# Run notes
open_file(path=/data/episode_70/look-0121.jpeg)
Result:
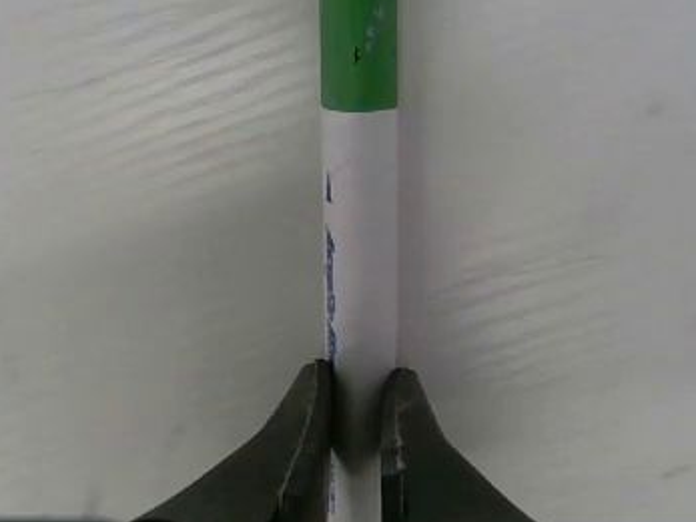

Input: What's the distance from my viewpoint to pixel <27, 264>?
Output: Roughly 14.5 centimeters.
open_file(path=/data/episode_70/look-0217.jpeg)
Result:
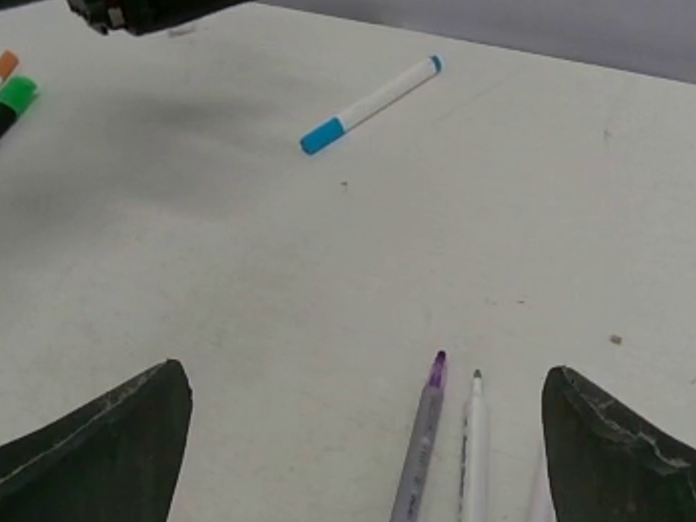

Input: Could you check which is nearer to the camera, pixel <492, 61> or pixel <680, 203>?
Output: Pixel <680, 203>.
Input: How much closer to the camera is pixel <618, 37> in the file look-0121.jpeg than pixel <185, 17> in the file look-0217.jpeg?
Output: 30.0 centimeters.
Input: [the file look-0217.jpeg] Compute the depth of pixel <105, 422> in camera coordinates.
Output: Roughly 11.3 centimeters.
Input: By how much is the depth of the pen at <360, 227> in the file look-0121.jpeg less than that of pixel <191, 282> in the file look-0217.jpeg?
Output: 36.7 centimeters.
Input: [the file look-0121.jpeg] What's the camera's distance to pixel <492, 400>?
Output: Roughly 15.2 centimeters.
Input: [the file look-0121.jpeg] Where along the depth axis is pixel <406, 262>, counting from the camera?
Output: Roughly 14.4 centimeters.
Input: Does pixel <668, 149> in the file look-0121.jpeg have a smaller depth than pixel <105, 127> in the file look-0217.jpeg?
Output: Yes.
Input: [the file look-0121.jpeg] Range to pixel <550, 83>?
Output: Roughly 13.5 centimeters.
